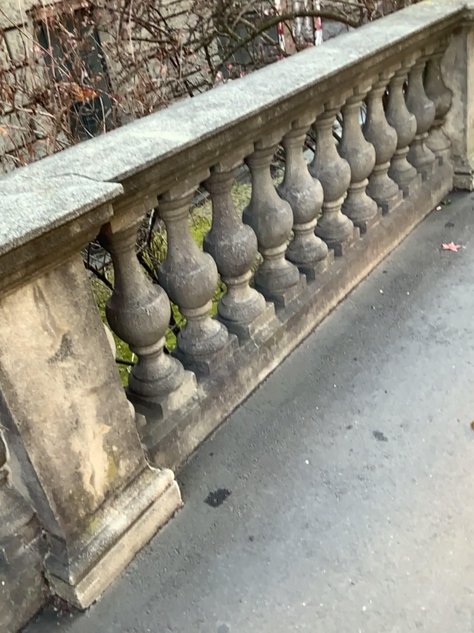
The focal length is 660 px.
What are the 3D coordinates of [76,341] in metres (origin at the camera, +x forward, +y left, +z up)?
(1.68, 0.41, -0.06)

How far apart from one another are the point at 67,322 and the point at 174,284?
22.7 inches

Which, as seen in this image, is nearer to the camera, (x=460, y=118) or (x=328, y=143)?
(x=328, y=143)

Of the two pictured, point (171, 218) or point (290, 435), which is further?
point (290, 435)

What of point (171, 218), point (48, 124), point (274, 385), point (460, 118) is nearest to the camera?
point (171, 218)

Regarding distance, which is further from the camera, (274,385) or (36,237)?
(274,385)

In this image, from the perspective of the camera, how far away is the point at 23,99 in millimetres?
2221

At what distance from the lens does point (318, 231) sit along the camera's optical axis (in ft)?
9.41

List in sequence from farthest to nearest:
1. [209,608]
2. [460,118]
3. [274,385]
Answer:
[460,118] → [274,385] → [209,608]

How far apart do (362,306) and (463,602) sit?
1.49 m

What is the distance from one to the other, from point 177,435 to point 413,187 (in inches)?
82.8

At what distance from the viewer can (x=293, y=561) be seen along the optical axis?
73.0 inches

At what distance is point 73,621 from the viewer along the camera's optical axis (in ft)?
5.85

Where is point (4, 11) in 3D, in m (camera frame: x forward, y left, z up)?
(2.42, 0.87, 1.14)

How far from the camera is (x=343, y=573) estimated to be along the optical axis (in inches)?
70.9

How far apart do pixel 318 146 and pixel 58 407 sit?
1.66 m

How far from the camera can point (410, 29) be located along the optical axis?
120 inches

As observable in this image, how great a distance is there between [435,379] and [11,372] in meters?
1.56

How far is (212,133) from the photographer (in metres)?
1.96

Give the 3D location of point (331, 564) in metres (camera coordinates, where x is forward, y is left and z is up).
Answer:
(1.83, -0.25, -0.67)

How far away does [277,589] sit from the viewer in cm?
178

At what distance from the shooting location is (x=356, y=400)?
241 cm

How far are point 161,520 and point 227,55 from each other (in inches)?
114
